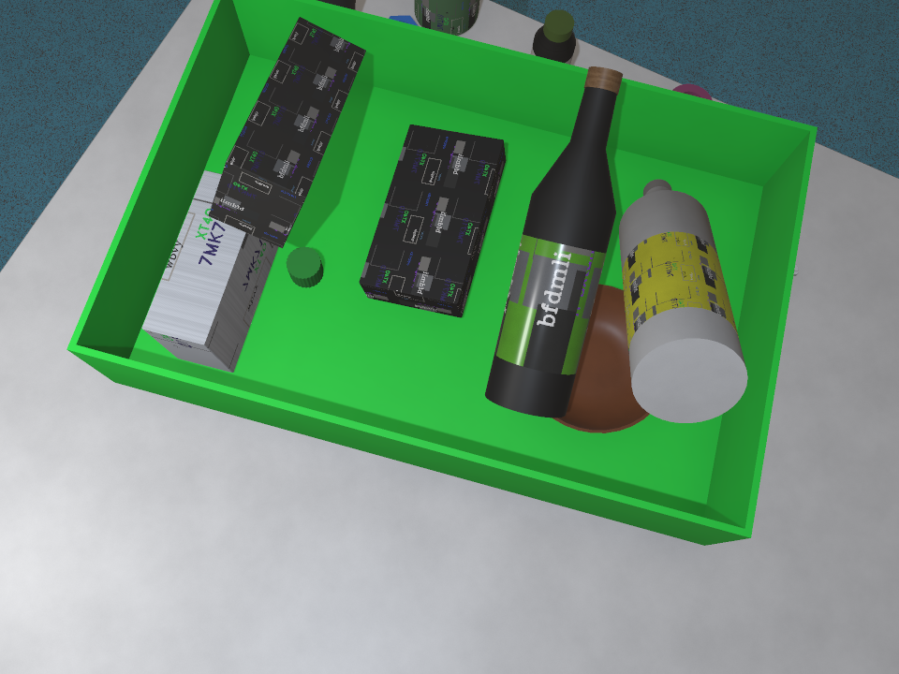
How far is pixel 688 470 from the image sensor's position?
83.6 cm

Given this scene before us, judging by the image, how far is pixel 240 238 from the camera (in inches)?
30.88

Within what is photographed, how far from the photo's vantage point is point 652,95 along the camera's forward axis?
0.83 meters

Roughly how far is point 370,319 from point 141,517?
29.0 centimetres

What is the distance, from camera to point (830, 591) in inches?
31.91

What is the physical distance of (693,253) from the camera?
734 mm

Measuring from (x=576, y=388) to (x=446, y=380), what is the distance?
131 mm

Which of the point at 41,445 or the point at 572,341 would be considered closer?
the point at 572,341

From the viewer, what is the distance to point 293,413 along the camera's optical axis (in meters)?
0.73

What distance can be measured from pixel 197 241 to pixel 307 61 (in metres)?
0.20

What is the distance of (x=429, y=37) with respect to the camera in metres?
0.84

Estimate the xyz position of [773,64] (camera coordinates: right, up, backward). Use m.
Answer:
(0.765, 0.644, -2.005)

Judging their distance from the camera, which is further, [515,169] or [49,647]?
[515,169]

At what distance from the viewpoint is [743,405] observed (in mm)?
797

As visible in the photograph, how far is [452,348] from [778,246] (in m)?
0.33

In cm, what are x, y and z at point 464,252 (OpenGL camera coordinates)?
(1.4, 8.3, -83.5)
